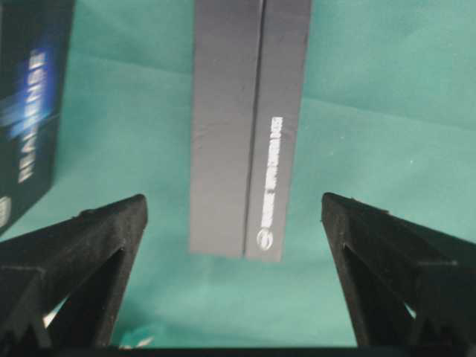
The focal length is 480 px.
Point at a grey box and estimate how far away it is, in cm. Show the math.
Location: (250, 126)
Endpoints: (191, 128), (296, 131)
Size in the image = √((296 - 191)² + (131 - 128)²) = 105 px
Actual size ≈ 5.1 cm
Distance from the camera = focal length × actual size / size in the image = 480 × 5.1 / 105 = 23.3 cm
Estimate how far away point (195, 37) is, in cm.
21.9
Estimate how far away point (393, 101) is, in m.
0.314
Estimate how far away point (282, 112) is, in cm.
22.9
